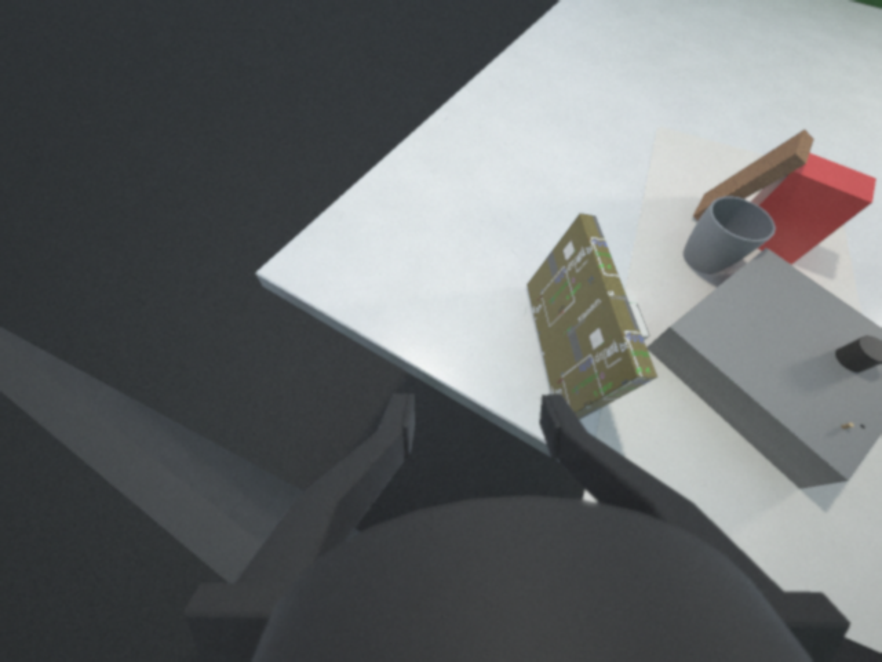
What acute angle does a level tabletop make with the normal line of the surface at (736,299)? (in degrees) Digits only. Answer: 90
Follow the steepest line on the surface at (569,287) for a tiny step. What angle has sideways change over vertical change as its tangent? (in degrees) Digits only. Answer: 12
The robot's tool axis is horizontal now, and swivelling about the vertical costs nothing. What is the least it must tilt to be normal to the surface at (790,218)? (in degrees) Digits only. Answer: 0
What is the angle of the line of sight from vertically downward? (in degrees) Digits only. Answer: 30
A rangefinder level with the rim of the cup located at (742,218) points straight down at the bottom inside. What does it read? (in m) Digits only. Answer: 0.066
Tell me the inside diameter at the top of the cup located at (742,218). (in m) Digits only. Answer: 0.067
